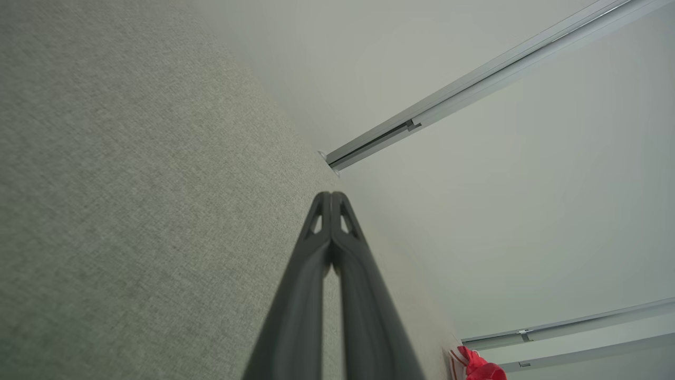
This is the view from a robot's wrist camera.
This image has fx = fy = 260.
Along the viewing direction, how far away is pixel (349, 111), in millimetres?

667 mm

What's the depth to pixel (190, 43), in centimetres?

28.2 cm

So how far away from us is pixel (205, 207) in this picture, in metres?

0.197 m

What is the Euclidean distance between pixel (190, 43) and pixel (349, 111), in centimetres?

43.3 cm

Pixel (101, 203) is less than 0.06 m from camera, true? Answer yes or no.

no

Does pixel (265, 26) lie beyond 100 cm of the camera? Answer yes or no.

no

